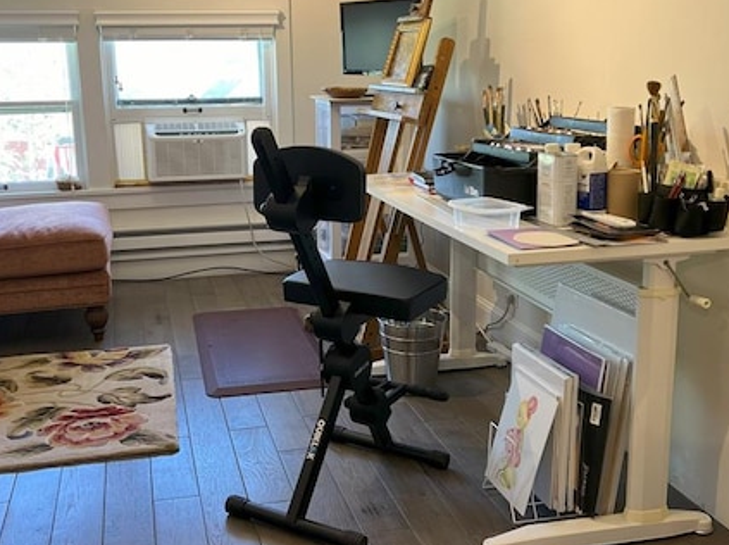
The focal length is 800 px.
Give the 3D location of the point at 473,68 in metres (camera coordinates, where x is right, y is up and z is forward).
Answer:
(0.48, 0.91, 3.53)

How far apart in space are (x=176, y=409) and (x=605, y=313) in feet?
4.90

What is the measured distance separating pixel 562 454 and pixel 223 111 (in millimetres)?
3151

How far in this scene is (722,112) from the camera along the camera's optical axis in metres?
2.09

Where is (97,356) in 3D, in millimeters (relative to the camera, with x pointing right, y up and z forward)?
(-1109, -346, 3289)

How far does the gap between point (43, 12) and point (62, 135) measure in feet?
2.19

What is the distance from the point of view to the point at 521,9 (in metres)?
3.04

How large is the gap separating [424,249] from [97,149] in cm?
192

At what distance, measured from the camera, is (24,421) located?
2695 millimetres

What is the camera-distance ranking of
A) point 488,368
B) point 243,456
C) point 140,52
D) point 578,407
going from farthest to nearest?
point 140,52 → point 488,368 → point 243,456 → point 578,407

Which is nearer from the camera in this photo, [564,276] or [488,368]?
[564,276]

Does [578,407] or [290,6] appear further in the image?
[290,6]

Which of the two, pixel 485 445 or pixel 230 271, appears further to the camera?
pixel 230 271

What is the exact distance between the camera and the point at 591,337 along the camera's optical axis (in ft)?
7.50

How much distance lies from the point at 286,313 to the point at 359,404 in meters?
1.55

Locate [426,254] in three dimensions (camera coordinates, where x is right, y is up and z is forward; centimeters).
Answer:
(32, 10, 418)

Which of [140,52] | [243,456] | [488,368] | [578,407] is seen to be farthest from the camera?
[140,52]

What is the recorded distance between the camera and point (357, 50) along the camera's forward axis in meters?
3.78

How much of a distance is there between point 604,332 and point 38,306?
2341 mm

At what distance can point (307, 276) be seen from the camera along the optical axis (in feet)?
6.75

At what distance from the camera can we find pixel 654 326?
196cm

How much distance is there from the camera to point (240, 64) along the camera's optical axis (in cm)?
456

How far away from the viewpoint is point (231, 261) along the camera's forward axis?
4.68 meters
